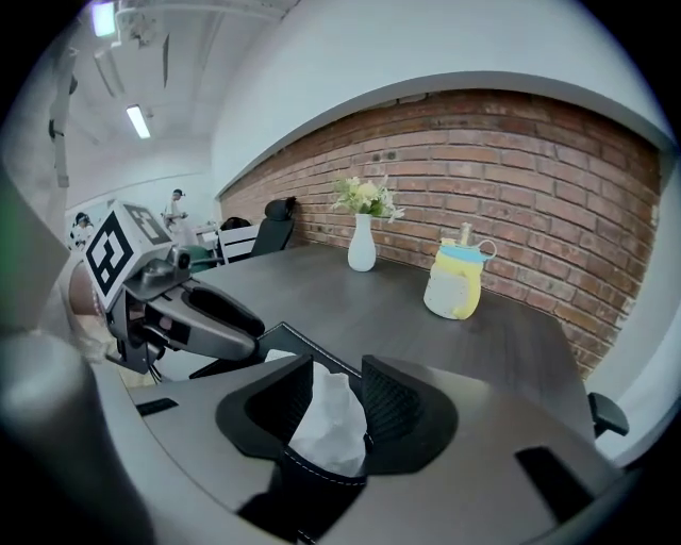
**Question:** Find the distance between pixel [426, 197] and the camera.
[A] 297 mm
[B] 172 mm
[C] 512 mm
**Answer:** C

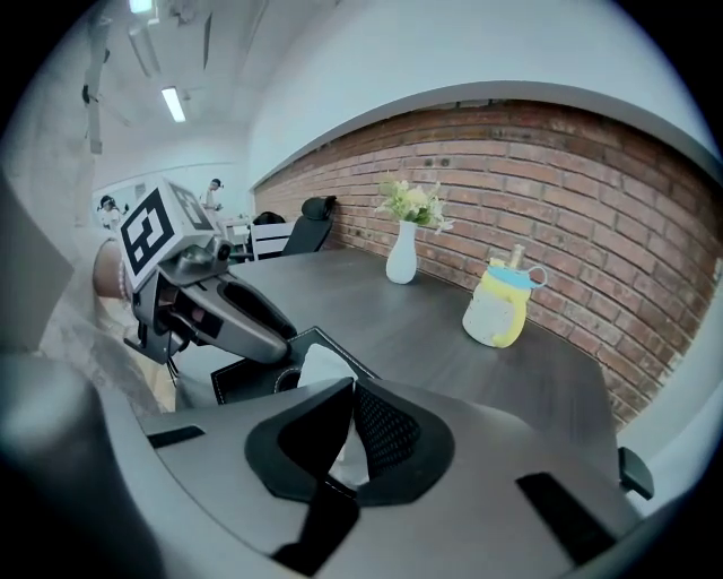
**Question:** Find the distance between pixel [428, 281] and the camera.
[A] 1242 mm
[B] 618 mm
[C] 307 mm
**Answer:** B

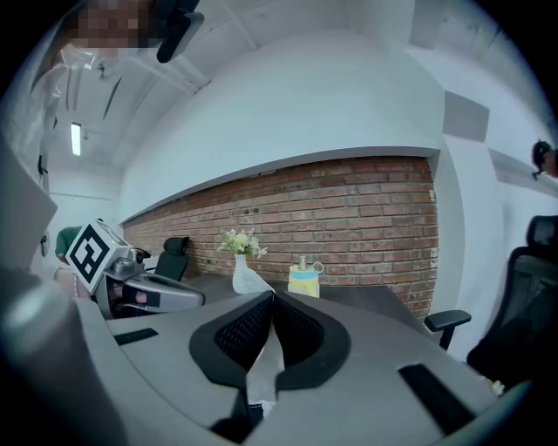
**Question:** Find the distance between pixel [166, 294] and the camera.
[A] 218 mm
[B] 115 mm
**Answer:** B

